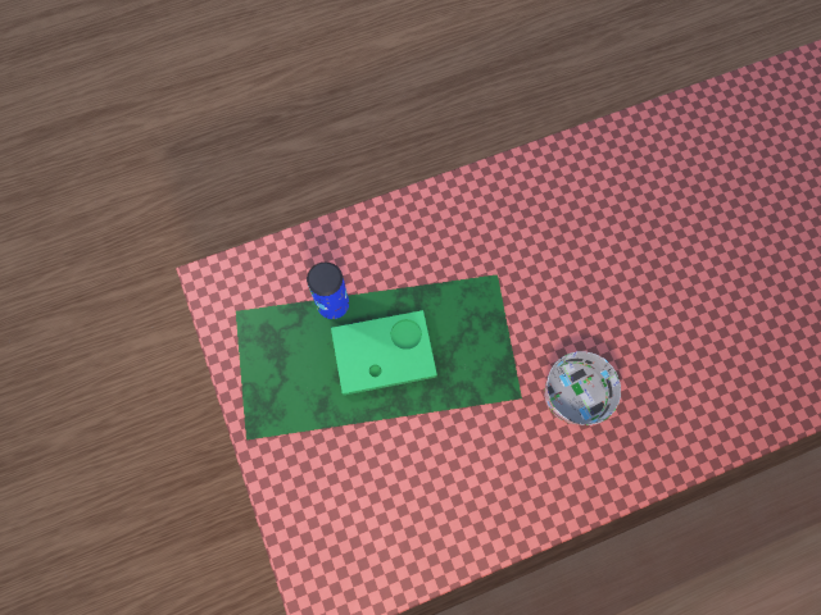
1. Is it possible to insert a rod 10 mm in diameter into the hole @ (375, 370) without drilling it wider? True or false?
true
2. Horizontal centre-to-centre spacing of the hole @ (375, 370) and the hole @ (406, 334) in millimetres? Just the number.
77
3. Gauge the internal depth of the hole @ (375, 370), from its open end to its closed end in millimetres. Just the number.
14
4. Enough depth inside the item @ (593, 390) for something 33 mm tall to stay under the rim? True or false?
true
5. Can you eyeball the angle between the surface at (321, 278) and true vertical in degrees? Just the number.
90
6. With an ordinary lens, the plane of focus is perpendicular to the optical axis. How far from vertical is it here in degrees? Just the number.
74
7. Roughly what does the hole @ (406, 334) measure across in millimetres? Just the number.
50
